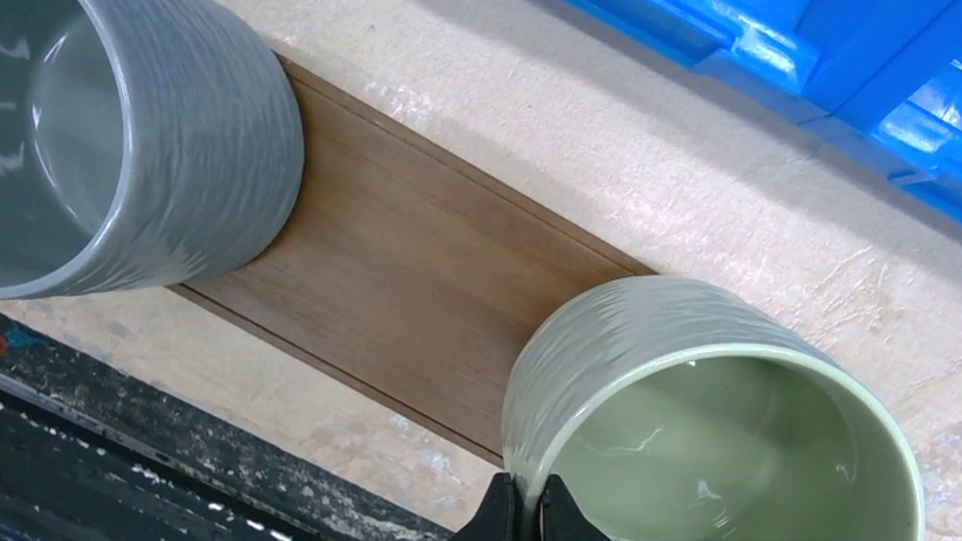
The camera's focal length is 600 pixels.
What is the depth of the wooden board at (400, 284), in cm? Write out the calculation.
Real size ~ 10.2 cm
Endpoints: (344, 383), (468, 165)
Size in pixels = sqrt((468 - 344)**2 + (383 - 165)**2) = 251 px
Depth = focal length * real size / size in pixels = 600 * 10.2 / 251 = 24.4 cm
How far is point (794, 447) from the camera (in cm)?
17.6
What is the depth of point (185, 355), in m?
0.27
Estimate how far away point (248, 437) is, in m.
0.29
